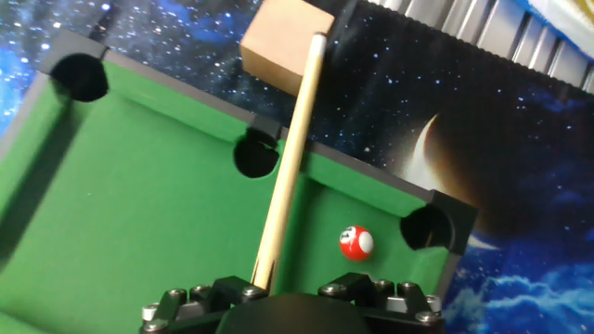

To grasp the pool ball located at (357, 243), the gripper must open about 2.4 centimeters.
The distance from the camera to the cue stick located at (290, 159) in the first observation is 30.3 centimeters.
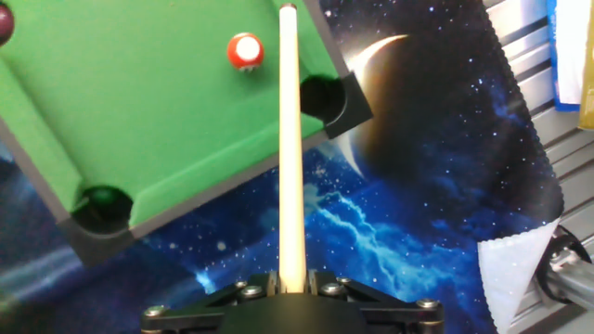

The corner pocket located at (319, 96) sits 32.7 centimeters from the camera.
